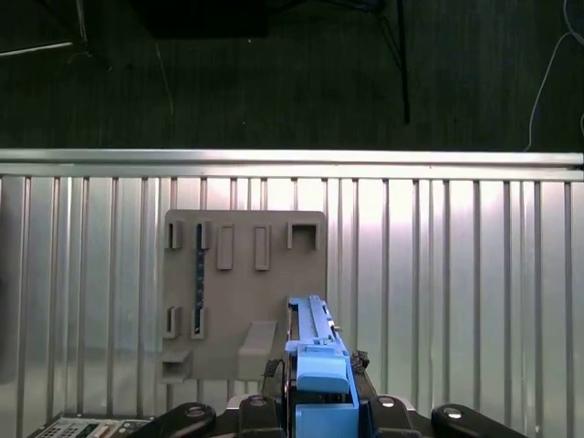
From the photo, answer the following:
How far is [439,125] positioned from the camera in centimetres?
123.9

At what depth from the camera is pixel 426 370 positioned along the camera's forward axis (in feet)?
1.52

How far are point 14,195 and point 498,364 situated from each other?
0.67 m

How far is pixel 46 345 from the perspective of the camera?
46.9cm

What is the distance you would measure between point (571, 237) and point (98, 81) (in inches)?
57.27

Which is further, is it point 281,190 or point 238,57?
point 238,57

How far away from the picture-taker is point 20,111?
1300mm

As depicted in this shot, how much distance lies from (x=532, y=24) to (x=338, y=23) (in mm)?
679

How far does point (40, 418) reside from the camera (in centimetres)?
46.5

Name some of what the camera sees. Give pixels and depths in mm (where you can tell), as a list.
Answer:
- disk [315, 338]
- grey fixture board [245, 292]: 456 mm

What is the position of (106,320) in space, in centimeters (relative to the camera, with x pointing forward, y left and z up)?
(46.9, 24.3, -12.8)

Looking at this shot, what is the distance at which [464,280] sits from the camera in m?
0.46

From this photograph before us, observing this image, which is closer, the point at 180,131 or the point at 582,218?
the point at 582,218

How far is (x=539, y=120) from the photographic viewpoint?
123.8 centimetres

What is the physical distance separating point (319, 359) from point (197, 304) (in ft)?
1.12

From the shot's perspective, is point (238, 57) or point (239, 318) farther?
point (238, 57)

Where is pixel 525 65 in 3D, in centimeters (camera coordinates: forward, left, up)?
(124.6, -81.5, 55.2)

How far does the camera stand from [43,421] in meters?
0.46
